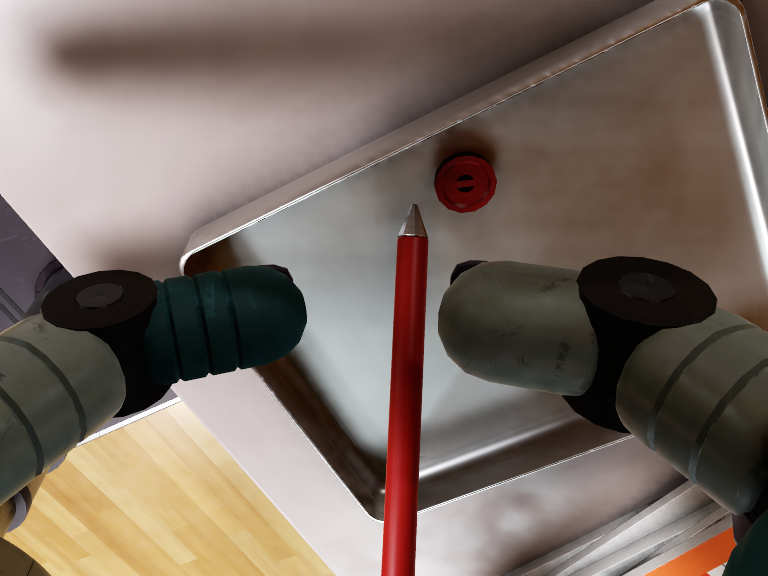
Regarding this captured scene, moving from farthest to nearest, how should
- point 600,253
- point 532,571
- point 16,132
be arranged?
point 532,571, point 600,253, point 16,132

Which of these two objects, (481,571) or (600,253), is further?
(481,571)

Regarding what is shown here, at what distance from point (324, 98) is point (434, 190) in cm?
5.1

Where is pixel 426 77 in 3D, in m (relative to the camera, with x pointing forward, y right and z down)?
(0.238, 0.014, -0.071)

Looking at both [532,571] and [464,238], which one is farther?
[532,571]

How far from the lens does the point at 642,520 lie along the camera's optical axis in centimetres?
34.1

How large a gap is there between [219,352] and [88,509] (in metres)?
2.059

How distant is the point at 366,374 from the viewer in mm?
302

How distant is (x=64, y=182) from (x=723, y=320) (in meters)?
0.219

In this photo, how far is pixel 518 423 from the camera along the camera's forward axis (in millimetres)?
318

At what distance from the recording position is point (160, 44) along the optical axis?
0.231 metres

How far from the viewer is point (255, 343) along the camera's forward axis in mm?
169

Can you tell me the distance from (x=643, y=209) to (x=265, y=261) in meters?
0.143

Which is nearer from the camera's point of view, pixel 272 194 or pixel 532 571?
pixel 272 194

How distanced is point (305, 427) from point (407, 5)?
0.168 meters

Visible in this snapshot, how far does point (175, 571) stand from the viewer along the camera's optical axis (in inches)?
83.50

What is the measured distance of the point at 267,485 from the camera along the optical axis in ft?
1.114

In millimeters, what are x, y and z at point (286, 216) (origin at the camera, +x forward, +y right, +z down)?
(262, -36, -26)

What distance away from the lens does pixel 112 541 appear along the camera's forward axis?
2045 mm

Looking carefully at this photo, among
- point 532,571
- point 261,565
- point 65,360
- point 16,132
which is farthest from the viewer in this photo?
point 261,565

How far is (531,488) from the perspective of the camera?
344 mm

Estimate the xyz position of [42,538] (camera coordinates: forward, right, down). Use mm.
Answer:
(2033, -981, 720)

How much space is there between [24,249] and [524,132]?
1.181 meters
